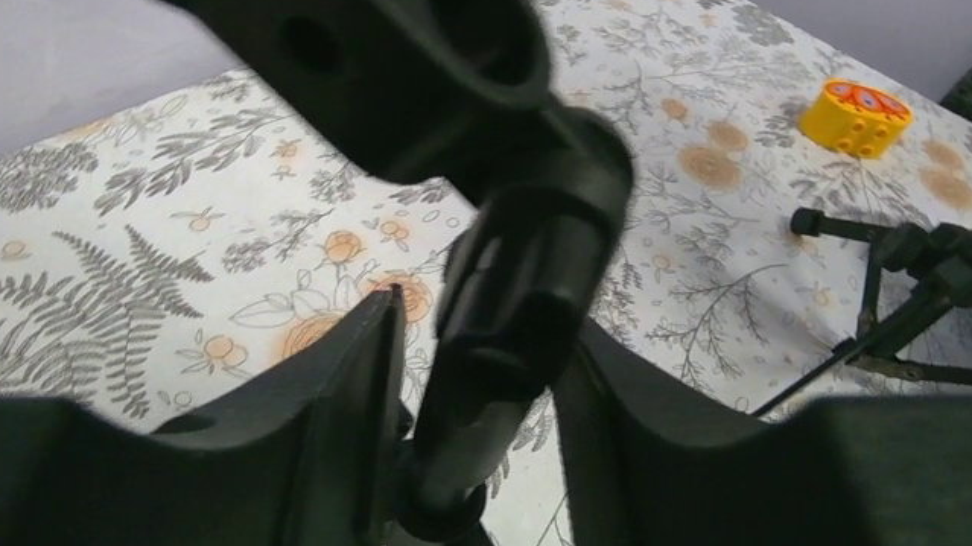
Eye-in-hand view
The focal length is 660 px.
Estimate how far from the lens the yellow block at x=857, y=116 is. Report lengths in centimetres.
approximately 42.7 cm
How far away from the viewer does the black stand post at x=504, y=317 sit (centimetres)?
approximately 6.8 cm
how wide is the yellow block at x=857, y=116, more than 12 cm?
no
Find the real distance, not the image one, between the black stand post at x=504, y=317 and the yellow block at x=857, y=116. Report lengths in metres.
approximately 0.441 m
